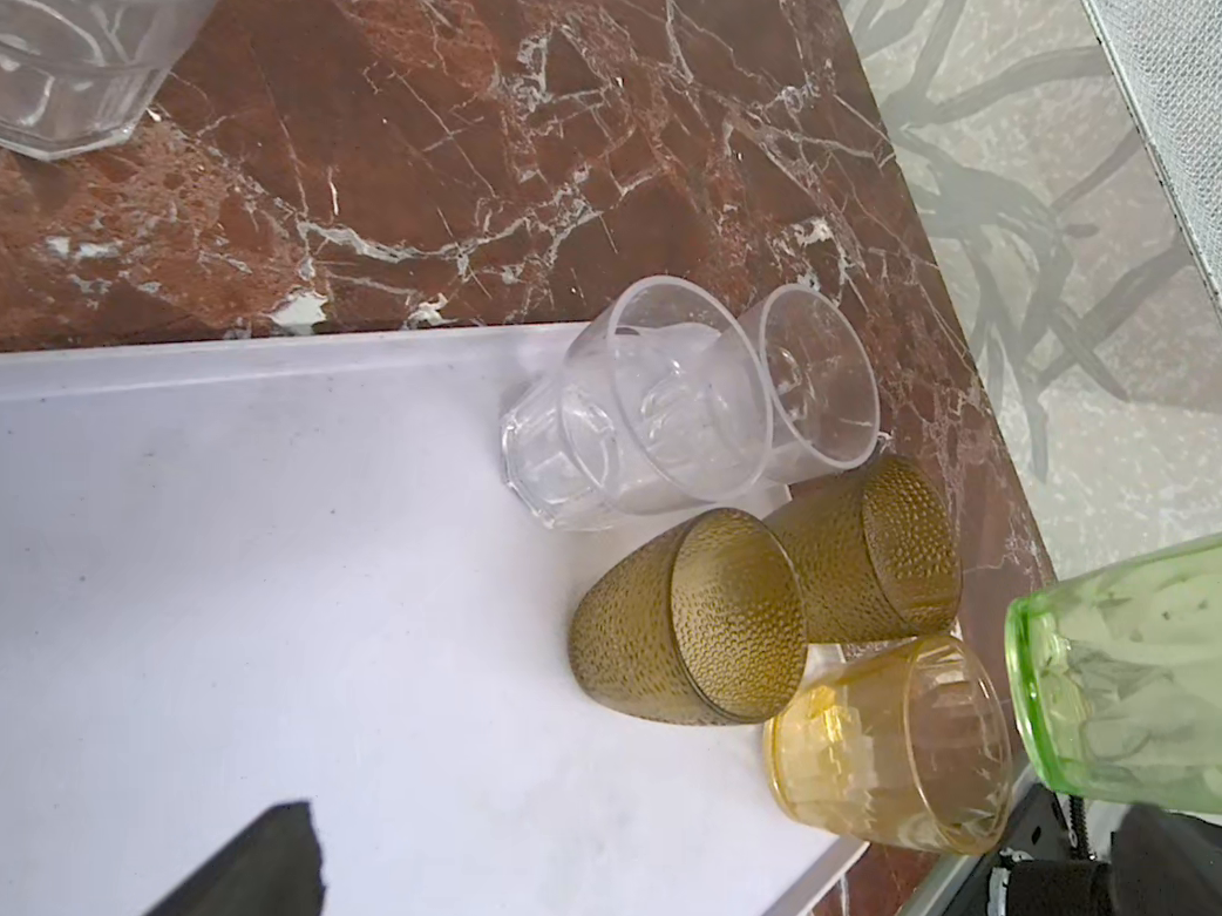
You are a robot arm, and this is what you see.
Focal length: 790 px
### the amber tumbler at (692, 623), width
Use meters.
0.091 m.

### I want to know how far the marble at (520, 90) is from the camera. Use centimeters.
41.4 cm.

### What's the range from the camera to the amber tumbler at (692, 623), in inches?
10.8 in.

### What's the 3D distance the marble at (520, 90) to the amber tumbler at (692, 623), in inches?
11.1 in.

